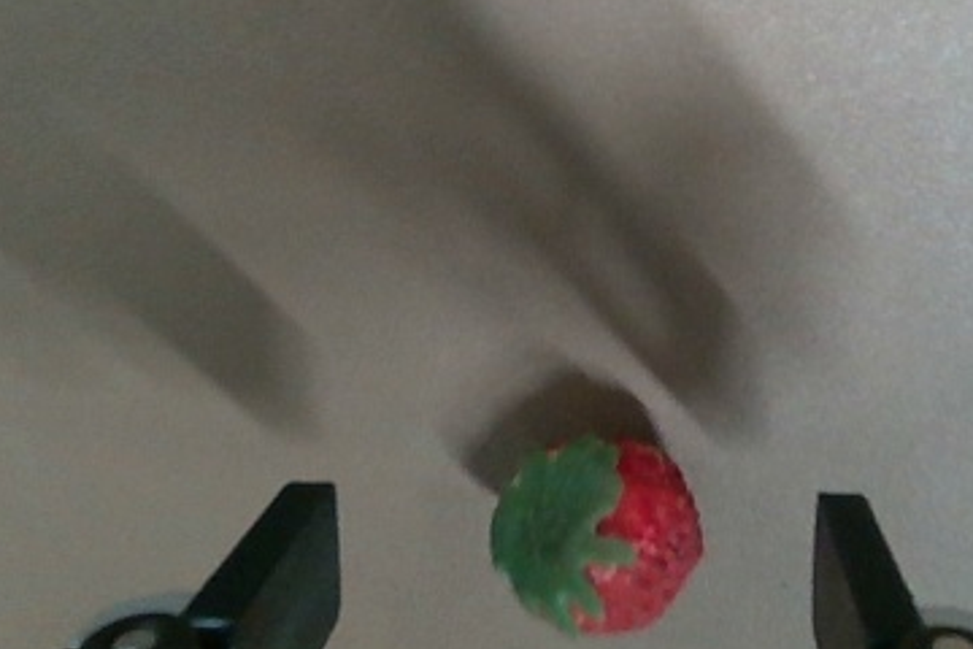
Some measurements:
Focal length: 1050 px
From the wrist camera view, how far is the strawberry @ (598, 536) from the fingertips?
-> 0.014 meters
